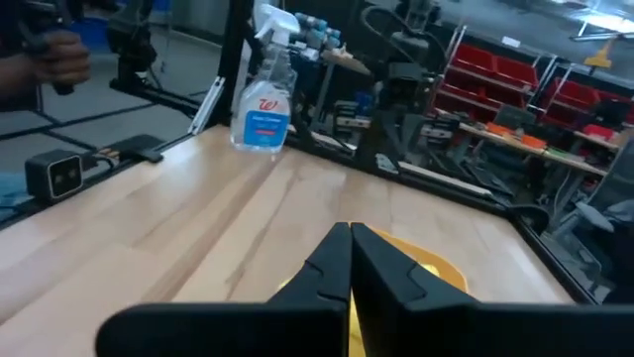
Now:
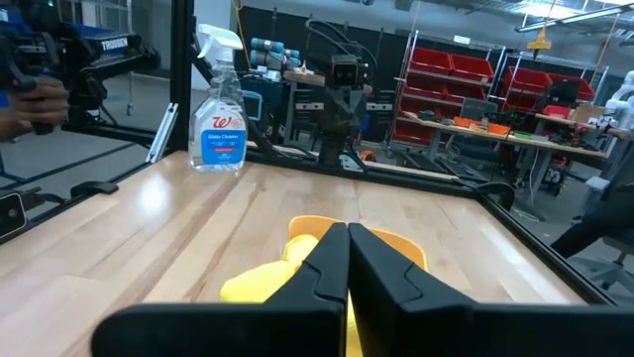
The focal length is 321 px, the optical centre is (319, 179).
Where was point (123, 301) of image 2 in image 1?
[168, 279]
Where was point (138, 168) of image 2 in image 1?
[181, 138]
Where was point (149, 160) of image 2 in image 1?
[191, 131]
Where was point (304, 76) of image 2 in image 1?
[342, 59]
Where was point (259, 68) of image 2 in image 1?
[297, 44]
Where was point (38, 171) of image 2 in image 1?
[74, 116]
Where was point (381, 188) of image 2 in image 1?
[414, 193]
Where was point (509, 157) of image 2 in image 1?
[537, 171]
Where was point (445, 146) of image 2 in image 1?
[472, 150]
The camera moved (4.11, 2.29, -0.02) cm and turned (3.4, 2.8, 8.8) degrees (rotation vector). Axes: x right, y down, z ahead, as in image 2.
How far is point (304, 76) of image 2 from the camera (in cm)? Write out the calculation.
Match in image 1: (342, 59)
Lens distortion: small
Without the rotation = (342, 59) rotated by (-3.4, -2.8, -8.8) degrees = (309, 79)
Shift in x = 309 - 304 = 5 px, too small to triangulate
Estimated depth ≈ 258.9 cm
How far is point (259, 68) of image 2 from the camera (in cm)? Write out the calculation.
Match in image 1: (297, 44)
Lens distortion: small
Without the rotation = (297, 44) rotated by (-3.4, -2.8, -8.8) degrees = (263, 71)
Shift in x = 263 - 259 = 4 px, too small to triangulate
Estimated depth ≈ 260.2 cm
